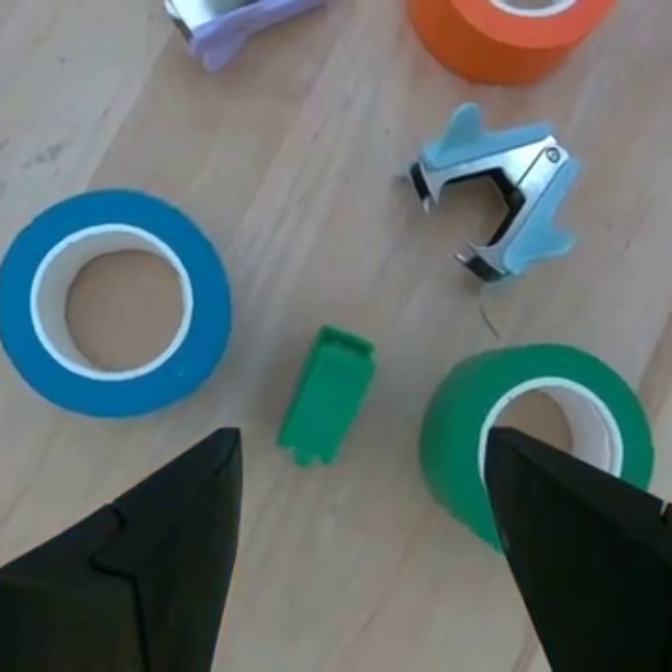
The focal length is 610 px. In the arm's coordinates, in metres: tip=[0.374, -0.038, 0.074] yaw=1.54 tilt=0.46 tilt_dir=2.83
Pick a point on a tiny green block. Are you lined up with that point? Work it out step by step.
Tiny green block: pixel (325, 394)
Spot straight below the gripper: (313, 429)
Gap right in the picture ≈ 0.004 m
Gap up in the picture ≈ 0.010 m
Picture right, in the arm's axes = (cos(yaw), sin(yaw)) = (cos(1.54), sin(1.54)) = (0.031, 1.000)
Picture up, in the arm's axes = (-sin(yaw), cos(yaw)) = (-1.000, 0.031)
Move = gap right · picture right + gap up · picture up = 0.004 · (0.031, 1.000) + 0.010 · (-1.000, 0.031) = (-0.010, 0.004) m
Target = tip + move = (0.374, -0.038) + (-0.010, 0.004) = (0.364, -0.034) m
Length of the move = √((-0.010)² + 0.004²) = 0.011 m
Lined up (within 0.02 m)? 0.011 < 0.02, so yes
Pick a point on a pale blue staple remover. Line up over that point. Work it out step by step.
Pale blue staple remover: pixel (499, 183)
Spot straight below the gripper: (313, 429)
Gap right in the picture ≈ 0.059 m
Gap up in the picture ≈ 0.075 m
Picture right, in the arm's axes = (cos(yaw), sin(yaw)) = (cos(1.54), sin(1.54)) = (0.031, 1.000)
Picture up, in the arm's axes = (-sin(yaw), cos(yaw)) = (-1.000, 0.031)
Move = gap right · picture right + gap up · picture up = 0.059 · (0.031, 1.000) + 0.075 · (-1.000, 0.031) = (-0.073, 0.061) m
Target = tip + move = (0.374, -0.038) + (-0.073, 0.061) = (0.301, 0.023) m
Length of the move = √((-0.073)² + 0.061²) = 0.095 m
Already lined up (within 0.02 m)? 0.095 ≥ 0.02, so no
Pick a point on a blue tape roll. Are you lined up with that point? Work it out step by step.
Blue tape roll: pixel (112, 301)
Spot straight below the gripper: (313, 429)
Gap right in the picture ≈ -0.059 m
Gap up in the picture ≈ 0.038 m
Picture right, in the arm's axes = (cos(yaw), sin(yaw)) = (cos(1.54), sin(1.54)) = (0.031, 1.000)
Picture up, in the arm's axes = (-sin(yaw), cos(yaw)) = (-1.000, 0.031)
Move = gap right · picture right + gap up · picture up = -0.059 · (0.031, 1.000) + 0.038 · (-1.000, 0.031) = (-0.040, -0.058) m
Target = tip + move = (0.374, -0.038) + (-0.040, -0.058) = (0.334, -0.096) m
Length of the move = √((-0.040)² + (-0.058)²) = 0.070 m
Lined up (within 0.02 m)? 0.070 ≥ 0.02, so no
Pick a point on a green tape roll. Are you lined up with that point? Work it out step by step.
Green tape roll: pixel (458, 434)
Spot straight below the gripper: (313, 429)
Gap right in the picture ≈ 0.041 m
Gap up in the picture ≈ -0.001 m
Picture right, in the arm's axes = (cos(yaw), sin(yaw)) = (cos(1.54), sin(1.54)) = (0.031, 1.000)
Picture up, in the arm's axes = (-sin(yaw), cos(yaw)) = (-1.000, 0.031)
Move = gap right · picture right + gap up · picture up = 0.041 · (0.031, 1.000) + (-0.001) · (-1.000, 0.031) = (0.002, 0.041) m
Target = tip + move = (0.374, -0.038) + (0.002, 0.041) = (0.376, 0.003) m
Length of the move = √(0.002² + 0.041²) = 0.041 m
Lined up (within 0.02 m)? 0.041 ≥ 0.02, so no
